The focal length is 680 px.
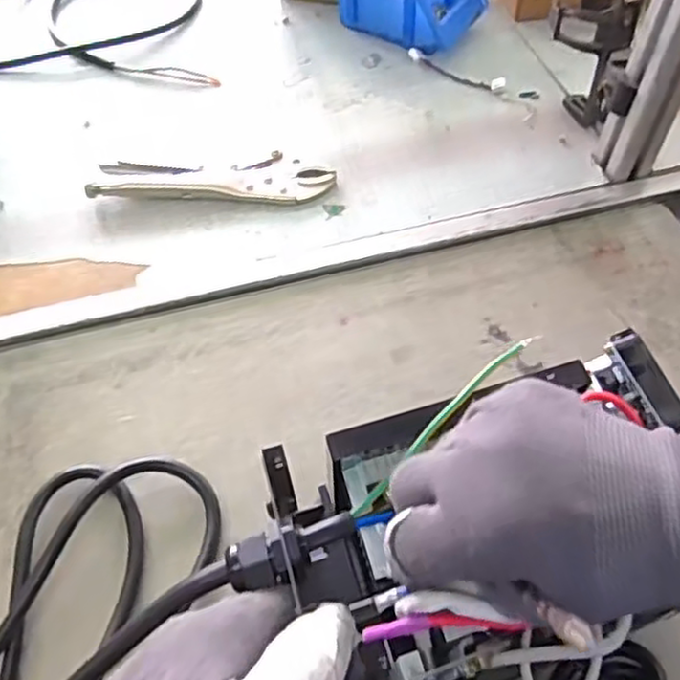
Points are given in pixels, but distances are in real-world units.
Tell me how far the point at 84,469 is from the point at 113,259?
18.2cm

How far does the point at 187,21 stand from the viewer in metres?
0.767

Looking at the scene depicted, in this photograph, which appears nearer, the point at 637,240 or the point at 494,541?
the point at 494,541

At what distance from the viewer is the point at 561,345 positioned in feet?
1.725

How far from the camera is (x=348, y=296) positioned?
0.553 meters

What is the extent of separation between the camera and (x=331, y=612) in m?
0.258

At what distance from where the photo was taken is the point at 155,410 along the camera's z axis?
0.499 meters

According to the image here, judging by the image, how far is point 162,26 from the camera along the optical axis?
76.2 cm

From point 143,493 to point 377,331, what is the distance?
0.203 meters

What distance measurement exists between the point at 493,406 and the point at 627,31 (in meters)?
0.458

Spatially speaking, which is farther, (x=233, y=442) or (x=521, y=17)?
(x=521, y=17)

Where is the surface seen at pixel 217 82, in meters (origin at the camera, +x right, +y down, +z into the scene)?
(-0.130, -0.273, 0.699)

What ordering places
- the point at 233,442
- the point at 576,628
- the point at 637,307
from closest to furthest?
the point at 576,628
the point at 233,442
the point at 637,307

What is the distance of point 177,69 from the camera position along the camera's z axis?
27.78 inches

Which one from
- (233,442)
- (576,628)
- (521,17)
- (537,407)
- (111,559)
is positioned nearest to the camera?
(576,628)

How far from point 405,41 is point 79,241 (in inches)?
15.74

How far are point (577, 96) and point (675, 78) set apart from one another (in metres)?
0.154

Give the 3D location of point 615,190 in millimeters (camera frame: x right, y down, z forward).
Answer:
(255, -138, 611)

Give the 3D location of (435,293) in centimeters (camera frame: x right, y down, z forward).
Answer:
(7.9, -3.9, 55.6)

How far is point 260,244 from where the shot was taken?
0.575 metres

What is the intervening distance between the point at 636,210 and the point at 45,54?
0.639 meters

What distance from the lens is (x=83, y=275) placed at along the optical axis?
55.9 cm

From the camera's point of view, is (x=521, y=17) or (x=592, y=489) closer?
(x=592, y=489)
